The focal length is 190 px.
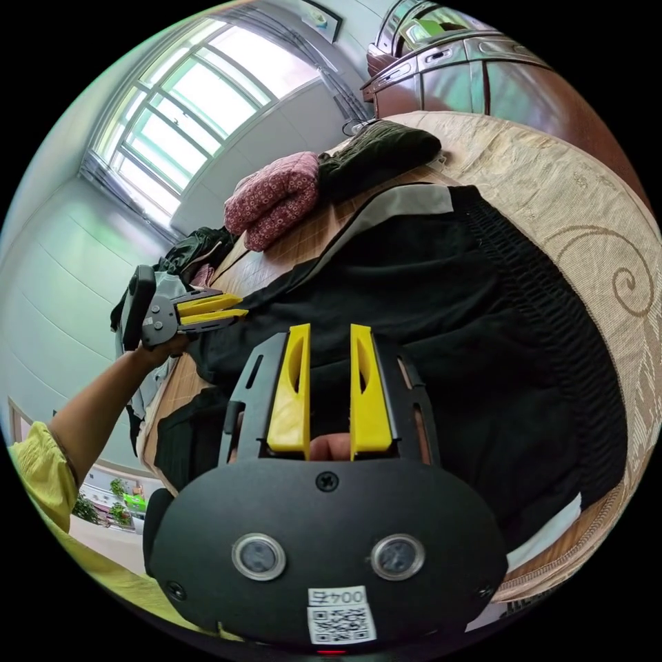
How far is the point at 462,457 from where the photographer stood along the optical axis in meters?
0.11

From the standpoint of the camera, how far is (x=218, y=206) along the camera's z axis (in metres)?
2.02

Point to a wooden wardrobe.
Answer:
(483,76)

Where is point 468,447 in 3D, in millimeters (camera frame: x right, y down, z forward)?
(106, 86, 111)

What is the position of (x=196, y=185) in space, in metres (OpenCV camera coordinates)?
(-1.790, -2.008, 1.712)

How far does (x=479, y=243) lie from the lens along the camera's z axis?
0.17 meters

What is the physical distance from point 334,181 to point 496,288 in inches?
19.16

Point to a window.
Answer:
(186, 89)

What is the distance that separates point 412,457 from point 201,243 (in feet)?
4.26

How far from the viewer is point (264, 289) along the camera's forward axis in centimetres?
42.2

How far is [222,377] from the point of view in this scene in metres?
0.36

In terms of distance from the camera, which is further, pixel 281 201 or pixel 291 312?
pixel 281 201

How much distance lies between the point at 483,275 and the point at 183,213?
3.46 meters

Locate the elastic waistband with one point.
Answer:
[552, 310]

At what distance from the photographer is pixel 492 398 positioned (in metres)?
0.12

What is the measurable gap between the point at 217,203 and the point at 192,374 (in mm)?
2643

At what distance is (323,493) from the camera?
0.04 m

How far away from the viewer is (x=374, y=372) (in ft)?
0.28

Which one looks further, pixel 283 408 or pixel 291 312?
pixel 291 312
